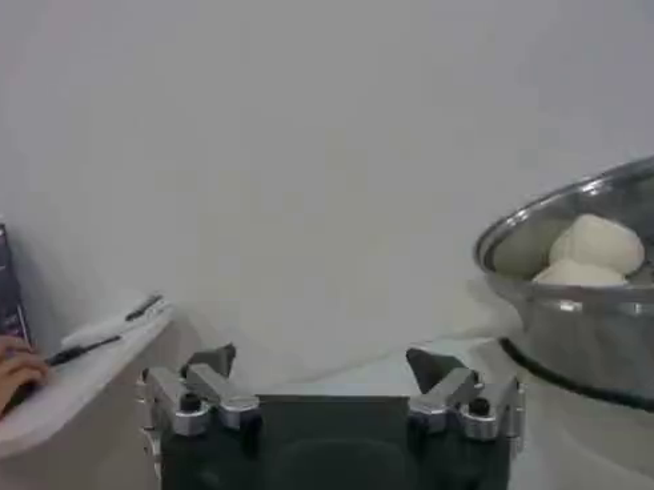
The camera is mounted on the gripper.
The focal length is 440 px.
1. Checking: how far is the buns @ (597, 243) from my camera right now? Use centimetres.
About 38.9 centimetres
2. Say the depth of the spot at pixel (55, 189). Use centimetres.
About 73.8 centimetres
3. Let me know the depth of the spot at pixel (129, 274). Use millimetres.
About 755 millimetres
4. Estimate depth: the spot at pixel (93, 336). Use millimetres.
About 672 millimetres
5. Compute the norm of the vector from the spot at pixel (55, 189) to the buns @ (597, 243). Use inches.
About 31.3 inches
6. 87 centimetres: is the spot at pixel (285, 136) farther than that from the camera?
No
